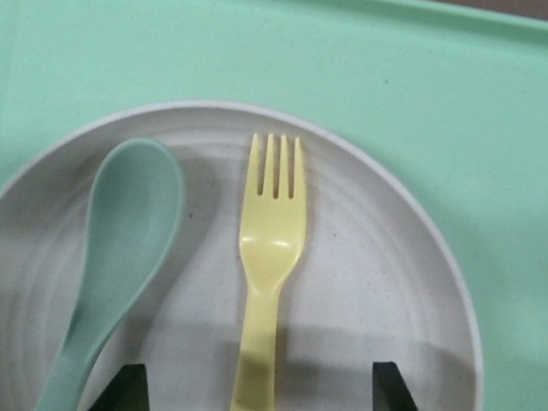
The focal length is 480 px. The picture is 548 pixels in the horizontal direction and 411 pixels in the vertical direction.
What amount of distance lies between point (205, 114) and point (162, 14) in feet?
0.166

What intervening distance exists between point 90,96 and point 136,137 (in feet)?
0.113

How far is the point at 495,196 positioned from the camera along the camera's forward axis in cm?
18.2

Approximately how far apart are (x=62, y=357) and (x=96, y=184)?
65 mm

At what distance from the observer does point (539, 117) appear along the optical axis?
0.590 feet

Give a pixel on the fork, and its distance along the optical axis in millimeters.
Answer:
(261,340), 180 millimeters

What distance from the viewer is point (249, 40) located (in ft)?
0.625

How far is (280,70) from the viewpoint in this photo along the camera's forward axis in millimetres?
189

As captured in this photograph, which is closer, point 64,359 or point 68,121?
point 64,359

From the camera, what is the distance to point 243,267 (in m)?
0.180

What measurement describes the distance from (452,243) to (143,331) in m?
0.128

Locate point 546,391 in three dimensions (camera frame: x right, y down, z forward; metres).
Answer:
(0.107, 0.073, 0.182)

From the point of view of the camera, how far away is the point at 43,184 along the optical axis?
17.9 cm

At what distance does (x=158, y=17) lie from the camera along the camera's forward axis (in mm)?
194

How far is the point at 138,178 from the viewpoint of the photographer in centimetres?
18.0

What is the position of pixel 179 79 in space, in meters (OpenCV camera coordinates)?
(-0.038, -0.051, 0.193)
